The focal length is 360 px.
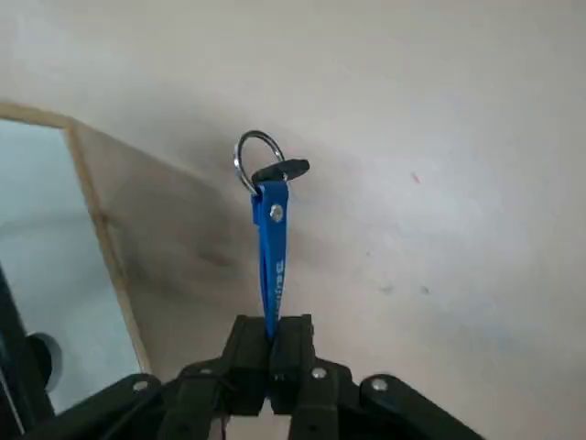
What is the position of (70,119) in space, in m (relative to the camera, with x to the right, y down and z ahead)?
(-0.199, -0.092, 0.310)

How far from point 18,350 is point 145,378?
124 mm

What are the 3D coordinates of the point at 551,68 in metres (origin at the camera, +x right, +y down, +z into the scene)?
(0.209, -0.127, 0.288)

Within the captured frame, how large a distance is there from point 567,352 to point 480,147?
0.690 feet

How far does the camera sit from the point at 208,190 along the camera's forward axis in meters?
0.316

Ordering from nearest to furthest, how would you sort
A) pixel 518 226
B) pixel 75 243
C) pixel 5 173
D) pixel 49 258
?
pixel 5 173 → pixel 49 258 → pixel 75 243 → pixel 518 226

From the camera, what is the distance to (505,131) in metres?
0.297

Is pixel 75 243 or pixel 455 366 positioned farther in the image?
pixel 455 366

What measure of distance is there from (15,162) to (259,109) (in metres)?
0.181

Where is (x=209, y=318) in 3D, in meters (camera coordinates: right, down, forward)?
(-0.082, 0.090, 0.336)

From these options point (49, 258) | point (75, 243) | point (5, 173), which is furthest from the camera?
point (75, 243)

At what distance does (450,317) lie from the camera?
0.326 meters

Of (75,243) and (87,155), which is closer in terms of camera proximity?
(75,243)

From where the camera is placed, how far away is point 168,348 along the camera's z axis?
1.124 ft

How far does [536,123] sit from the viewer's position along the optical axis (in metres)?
0.295

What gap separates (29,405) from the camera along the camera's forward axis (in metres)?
0.173

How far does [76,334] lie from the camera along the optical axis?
0.260 meters

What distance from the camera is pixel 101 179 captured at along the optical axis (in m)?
0.318

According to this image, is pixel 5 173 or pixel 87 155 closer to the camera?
pixel 5 173

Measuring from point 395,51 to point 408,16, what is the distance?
0.096 ft

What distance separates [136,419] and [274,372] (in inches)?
1.49

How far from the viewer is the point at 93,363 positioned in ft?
0.887

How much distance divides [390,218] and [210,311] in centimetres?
18.8
